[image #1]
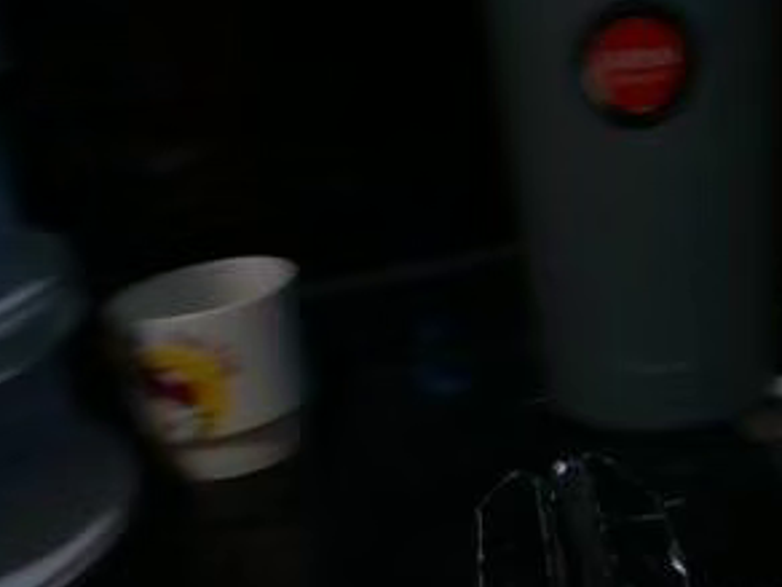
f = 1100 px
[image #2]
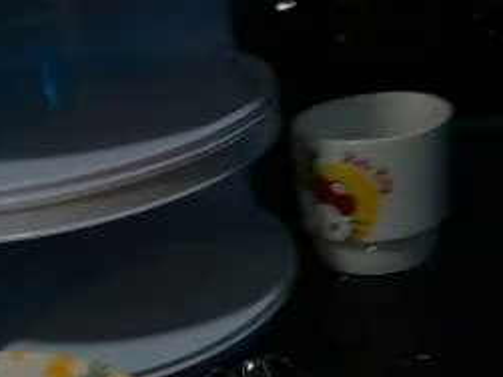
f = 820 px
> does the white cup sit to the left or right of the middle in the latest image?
right
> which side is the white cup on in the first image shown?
left
